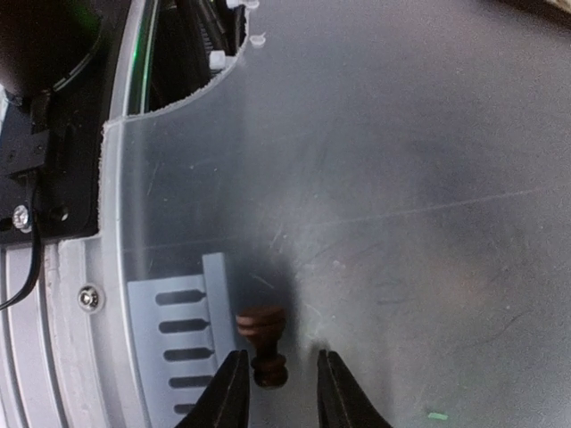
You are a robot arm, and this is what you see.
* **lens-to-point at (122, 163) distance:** 12 cm
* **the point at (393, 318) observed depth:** 10 cm
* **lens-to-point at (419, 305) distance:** 11 cm
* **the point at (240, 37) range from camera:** 13 cm
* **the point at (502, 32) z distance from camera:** 15 cm
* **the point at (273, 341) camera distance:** 9 cm
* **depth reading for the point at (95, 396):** 9 cm
